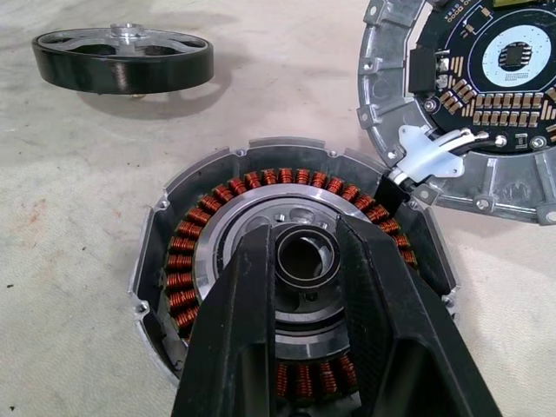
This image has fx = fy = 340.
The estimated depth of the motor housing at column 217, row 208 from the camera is one hundred sixteen millimetres.
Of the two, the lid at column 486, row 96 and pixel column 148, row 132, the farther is pixel column 148, row 132.
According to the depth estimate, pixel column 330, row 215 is one hundred eleven millimetres from the camera.
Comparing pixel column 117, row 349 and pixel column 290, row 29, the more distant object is pixel column 290, row 29.
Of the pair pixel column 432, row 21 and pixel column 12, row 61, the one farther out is pixel column 12, row 61.
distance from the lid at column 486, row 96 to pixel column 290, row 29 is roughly one hundred ninety-three millimetres
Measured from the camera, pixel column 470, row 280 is one hundred twenty-three millimetres away.
